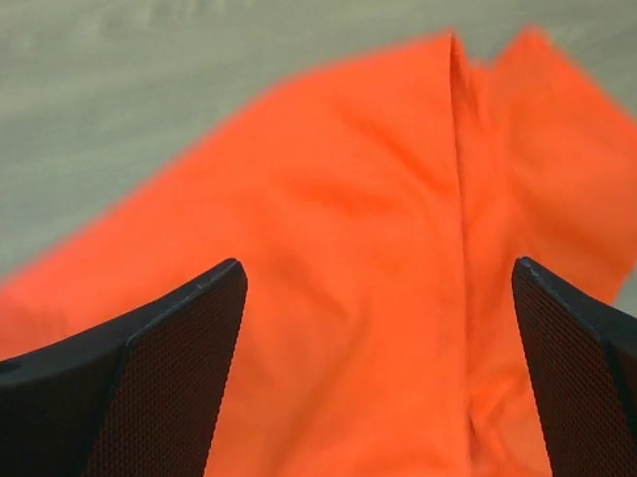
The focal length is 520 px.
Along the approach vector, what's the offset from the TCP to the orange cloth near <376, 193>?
0.133 meters
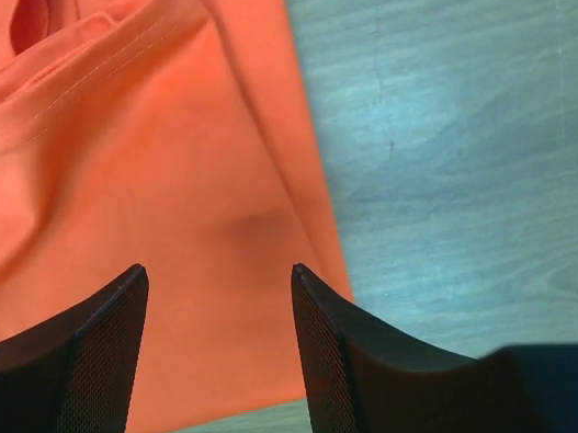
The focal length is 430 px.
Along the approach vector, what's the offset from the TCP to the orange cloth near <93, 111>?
0.073 meters
